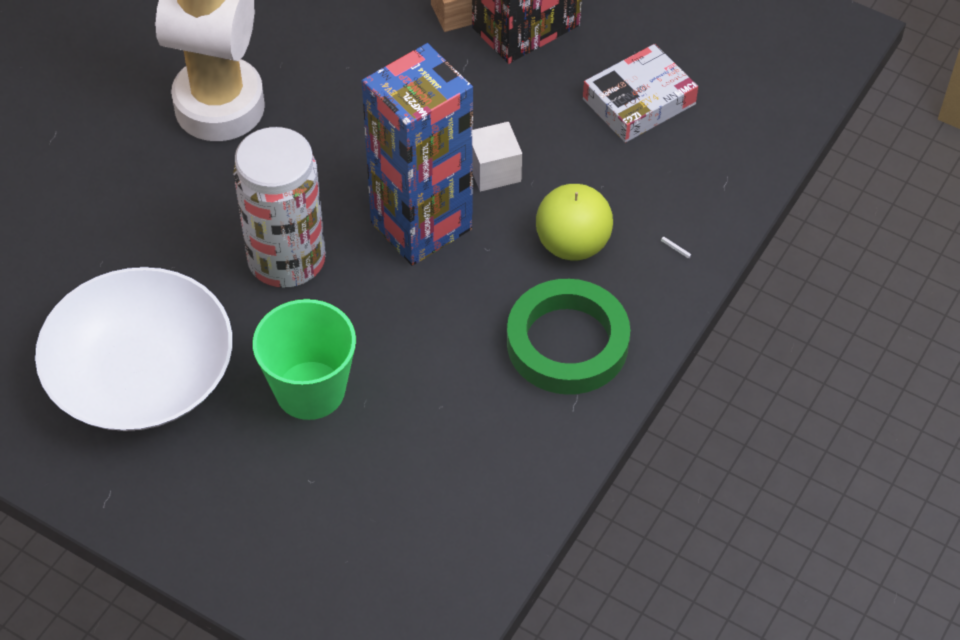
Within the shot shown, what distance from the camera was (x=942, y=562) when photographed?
2.51m

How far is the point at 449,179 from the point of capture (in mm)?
1688

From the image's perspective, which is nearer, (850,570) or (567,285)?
(567,285)

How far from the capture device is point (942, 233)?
111.45 inches

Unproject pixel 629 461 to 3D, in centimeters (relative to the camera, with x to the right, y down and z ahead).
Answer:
(20.7, 19.6, 259.9)

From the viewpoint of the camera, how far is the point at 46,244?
1.76 metres

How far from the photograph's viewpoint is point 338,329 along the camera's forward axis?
64.48 inches

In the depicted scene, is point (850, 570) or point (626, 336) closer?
point (626, 336)

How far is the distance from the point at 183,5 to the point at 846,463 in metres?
1.27

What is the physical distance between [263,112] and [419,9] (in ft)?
0.68

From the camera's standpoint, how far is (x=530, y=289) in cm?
170.6

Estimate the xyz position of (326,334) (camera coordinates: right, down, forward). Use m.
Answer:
(-0.135, 0.013, 1.653)

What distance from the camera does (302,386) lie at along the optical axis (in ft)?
5.20

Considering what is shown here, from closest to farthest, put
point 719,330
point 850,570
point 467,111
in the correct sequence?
point 467,111 → point 850,570 → point 719,330

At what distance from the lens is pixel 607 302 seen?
1698 mm

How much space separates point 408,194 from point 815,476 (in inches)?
43.77

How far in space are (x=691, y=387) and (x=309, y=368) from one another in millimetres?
1090
